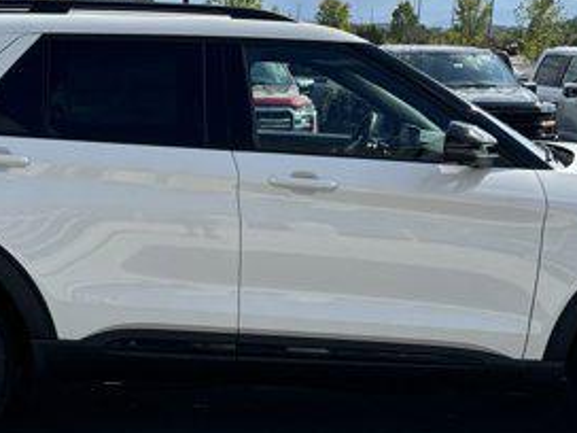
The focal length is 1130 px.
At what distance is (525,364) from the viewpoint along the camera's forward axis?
459 centimetres

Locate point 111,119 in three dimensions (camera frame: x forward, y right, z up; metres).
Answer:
(4.55, -0.72, 0.39)

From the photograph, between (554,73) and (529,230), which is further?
(554,73)

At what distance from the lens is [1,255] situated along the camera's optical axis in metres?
4.46

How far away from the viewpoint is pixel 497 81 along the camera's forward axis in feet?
51.6

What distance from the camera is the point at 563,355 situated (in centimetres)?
462

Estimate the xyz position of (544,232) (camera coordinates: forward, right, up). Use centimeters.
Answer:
(454, 101, -7)

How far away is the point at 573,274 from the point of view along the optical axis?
4.57 metres

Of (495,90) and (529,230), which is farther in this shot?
(495,90)

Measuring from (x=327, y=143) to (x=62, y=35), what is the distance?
3.86 feet

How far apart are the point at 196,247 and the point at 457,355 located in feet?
3.74

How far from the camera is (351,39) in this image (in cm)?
467

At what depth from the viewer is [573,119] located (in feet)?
51.9

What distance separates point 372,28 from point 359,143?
73937 millimetres

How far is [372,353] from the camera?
4.52 meters

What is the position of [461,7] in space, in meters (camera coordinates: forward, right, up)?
(72.44, 10.84, 13.12)

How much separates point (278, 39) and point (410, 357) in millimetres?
1403

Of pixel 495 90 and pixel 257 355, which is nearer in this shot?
pixel 257 355

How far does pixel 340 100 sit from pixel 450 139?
1.59 feet

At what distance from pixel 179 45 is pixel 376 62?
810 millimetres

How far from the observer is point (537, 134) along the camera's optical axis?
1444 cm
